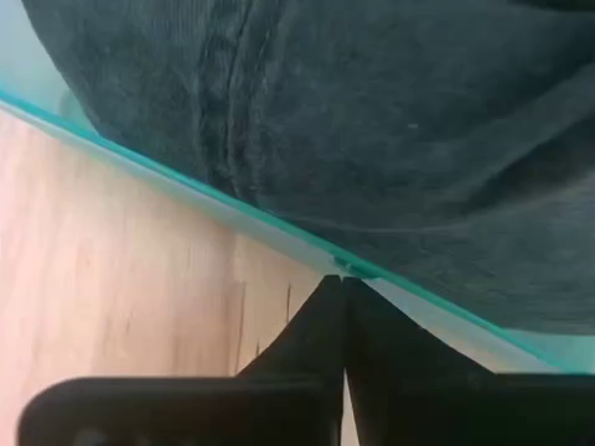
Q1. Is pixel x=293, y=193 at a shallower depth than pixel x=543, y=145? Write 1 for yes and 0 for no.
A1. 0

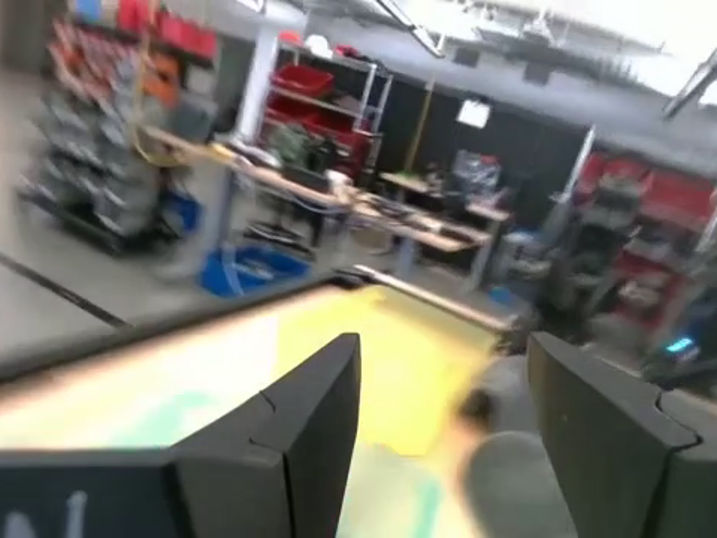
Q2. Is pixel x=147, y=187 at a shallower depth than pixel x=129, y=311? Write 1 for yes and 0 for no.
A2. 0

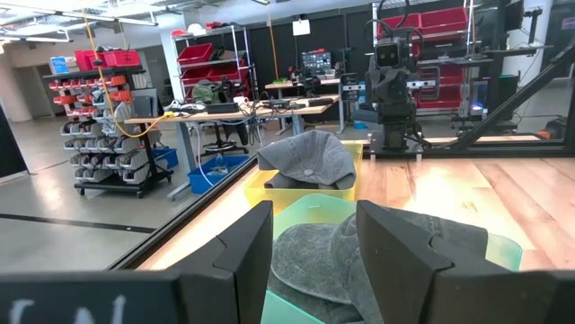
Q3. Is pixel x=77, y=191 at a shallower depth than pixel x=16, y=239? Write 1 for yes and 0 for no.
A3. 0

